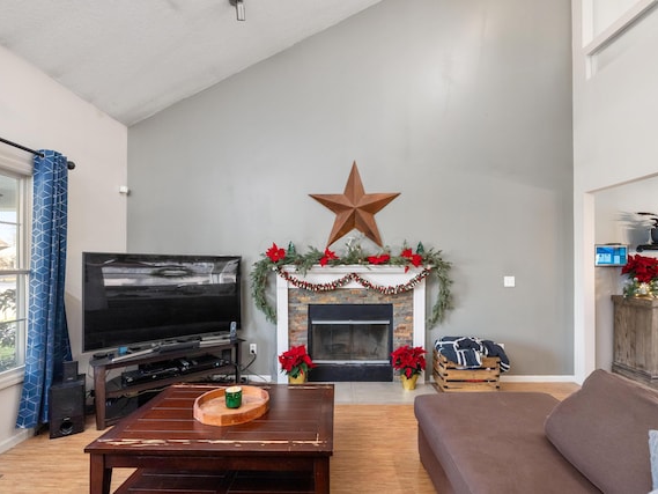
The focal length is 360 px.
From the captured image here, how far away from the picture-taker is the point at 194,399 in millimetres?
2271

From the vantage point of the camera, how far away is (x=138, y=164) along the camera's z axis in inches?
153

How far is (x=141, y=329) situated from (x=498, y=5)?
15.7 feet

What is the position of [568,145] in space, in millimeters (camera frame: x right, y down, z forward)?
(2545, -1080, 3857)

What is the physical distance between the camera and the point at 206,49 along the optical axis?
132 inches

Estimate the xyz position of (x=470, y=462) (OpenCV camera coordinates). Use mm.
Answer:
(577, 880, 1485)

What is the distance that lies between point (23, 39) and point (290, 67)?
2226mm

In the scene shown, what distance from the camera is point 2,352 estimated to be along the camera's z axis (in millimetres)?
2658

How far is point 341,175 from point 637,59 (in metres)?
2.67

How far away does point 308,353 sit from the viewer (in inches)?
151

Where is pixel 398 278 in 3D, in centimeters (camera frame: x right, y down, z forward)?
(72, 32, 375)

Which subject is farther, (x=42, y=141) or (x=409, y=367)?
(x=409, y=367)

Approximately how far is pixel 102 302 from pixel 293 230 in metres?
1.83

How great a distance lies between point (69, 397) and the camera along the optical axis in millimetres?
2702

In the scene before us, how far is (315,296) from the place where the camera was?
12.5 feet

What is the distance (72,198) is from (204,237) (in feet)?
3.90

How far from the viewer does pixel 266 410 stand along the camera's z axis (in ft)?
6.80

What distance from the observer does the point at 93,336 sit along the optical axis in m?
2.93

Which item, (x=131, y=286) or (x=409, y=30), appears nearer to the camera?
(x=131, y=286)

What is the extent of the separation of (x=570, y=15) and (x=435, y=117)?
1.78 metres

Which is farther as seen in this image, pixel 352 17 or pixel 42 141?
pixel 352 17
